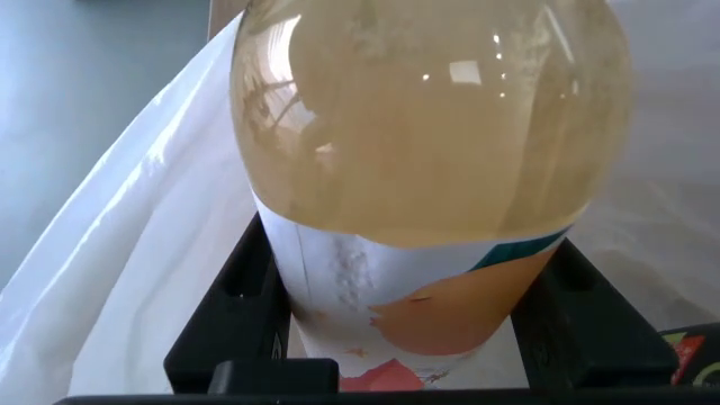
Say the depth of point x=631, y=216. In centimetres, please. 17.2 cm
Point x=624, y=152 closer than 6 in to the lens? no
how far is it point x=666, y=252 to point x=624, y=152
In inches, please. 2.0 in
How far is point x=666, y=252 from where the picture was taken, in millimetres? 170 mm
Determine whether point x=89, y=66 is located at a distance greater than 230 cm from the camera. no
